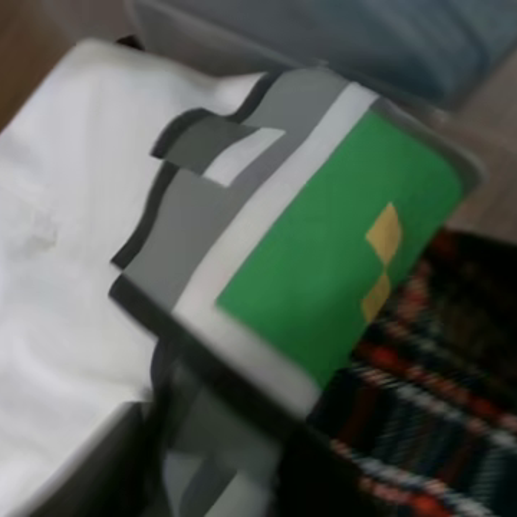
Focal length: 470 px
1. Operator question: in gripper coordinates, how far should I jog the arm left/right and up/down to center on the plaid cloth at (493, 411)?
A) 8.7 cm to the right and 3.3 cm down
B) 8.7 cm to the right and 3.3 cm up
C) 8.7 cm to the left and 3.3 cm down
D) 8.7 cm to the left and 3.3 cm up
A
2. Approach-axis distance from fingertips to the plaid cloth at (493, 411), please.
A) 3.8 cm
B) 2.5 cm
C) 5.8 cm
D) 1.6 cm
A
